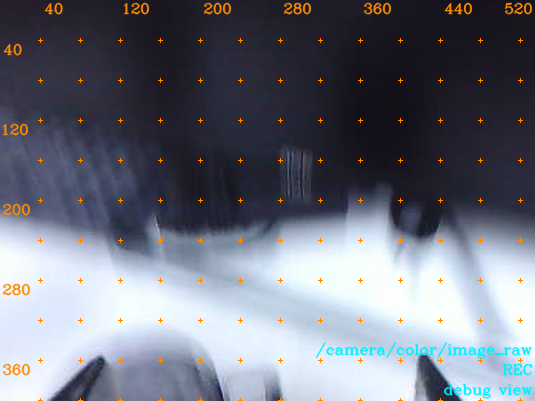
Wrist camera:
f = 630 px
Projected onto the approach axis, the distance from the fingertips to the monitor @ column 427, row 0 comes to 24.2 centimeters.
